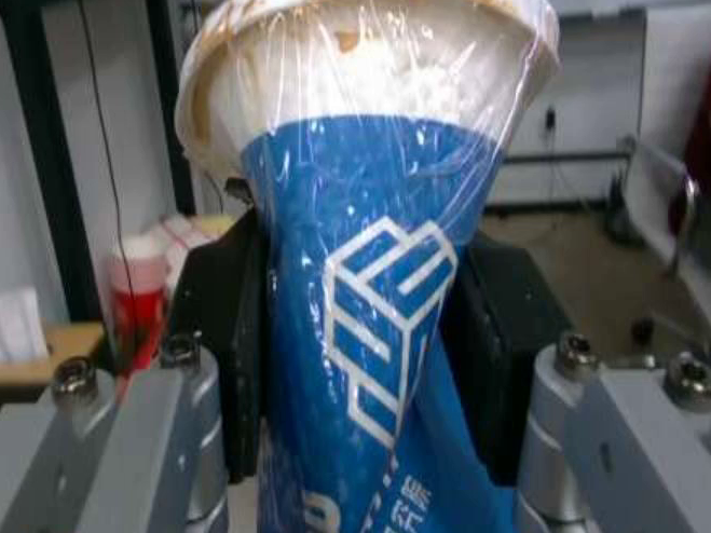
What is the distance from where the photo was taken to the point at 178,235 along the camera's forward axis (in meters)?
1.250

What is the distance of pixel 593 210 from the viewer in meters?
2.793

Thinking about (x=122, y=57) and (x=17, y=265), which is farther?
(x=122, y=57)

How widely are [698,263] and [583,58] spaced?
1.130 meters

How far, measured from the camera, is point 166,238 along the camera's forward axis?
1233mm

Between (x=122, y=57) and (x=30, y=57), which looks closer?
(x=30, y=57)

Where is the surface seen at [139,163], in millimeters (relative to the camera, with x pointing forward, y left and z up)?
(1156, 498, 178)

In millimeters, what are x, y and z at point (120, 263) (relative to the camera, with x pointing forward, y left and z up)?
(1012, 473, 4)

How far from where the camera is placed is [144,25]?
3.749 ft

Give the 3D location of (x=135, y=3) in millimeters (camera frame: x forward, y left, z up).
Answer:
(1095, 489, 438)

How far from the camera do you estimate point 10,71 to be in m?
0.785

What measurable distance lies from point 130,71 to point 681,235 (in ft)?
4.914

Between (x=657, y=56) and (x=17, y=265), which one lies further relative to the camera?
(x=657, y=56)

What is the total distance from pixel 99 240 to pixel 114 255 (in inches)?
1.49

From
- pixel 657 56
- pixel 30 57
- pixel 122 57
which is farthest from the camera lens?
pixel 657 56

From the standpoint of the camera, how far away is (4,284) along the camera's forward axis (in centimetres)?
79.4

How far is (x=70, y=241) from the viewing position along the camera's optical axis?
828mm

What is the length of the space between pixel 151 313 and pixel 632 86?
2421 millimetres

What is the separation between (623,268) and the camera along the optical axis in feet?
8.092

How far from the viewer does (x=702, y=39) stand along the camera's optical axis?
64.85 inches

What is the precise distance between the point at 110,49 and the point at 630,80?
94.63 inches

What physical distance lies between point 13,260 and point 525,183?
7.934 feet

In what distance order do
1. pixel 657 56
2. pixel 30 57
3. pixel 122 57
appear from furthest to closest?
pixel 657 56 > pixel 122 57 > pixel 30 57
